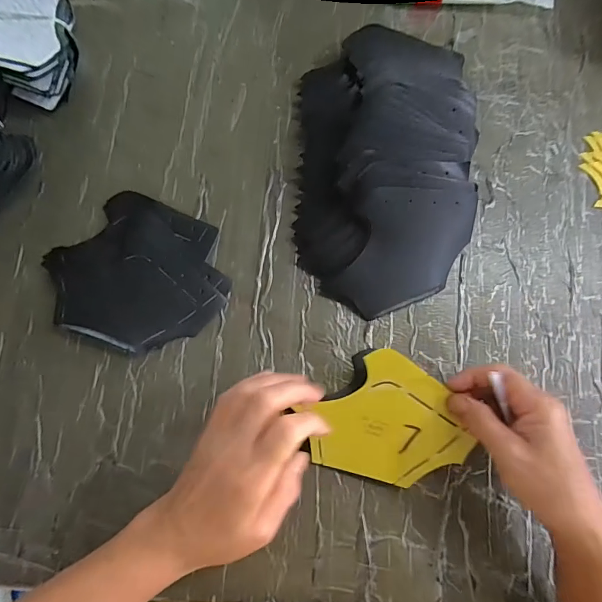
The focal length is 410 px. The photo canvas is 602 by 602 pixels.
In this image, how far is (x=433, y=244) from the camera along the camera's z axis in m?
0.360

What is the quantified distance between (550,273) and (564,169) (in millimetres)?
107

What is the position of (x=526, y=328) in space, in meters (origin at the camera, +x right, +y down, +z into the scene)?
(0.204, 0.025, 0.365)

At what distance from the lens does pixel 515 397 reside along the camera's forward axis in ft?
0.958

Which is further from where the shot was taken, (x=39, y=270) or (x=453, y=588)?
(x=39, y=270)

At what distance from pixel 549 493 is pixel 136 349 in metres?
0.325

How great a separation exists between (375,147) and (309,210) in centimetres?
7.8

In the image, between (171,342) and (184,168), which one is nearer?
(171,342)

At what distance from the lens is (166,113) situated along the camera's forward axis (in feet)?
1.346

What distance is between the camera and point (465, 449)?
31.2 centimetres

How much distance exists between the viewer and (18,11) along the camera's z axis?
394 mm

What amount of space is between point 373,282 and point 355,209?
0.065 metres

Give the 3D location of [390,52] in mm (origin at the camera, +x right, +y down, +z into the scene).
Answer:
(80, -223, 373)

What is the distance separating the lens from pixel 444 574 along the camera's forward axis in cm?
31.7

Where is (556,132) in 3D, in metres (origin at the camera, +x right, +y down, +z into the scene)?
(0.253, -0.167, 0.403)

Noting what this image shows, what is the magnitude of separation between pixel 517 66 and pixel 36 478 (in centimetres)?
58.6

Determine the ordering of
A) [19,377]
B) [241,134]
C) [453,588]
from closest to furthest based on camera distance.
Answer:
[453,588] < [19,377] < [241,134]

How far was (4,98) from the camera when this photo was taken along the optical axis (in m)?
0.399

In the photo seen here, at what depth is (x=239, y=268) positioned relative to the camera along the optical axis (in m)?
0.378

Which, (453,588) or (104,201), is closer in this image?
(453,588)

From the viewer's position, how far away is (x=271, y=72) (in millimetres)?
421

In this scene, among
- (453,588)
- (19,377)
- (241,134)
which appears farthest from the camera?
(241,134)

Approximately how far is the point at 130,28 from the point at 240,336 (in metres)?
0.334
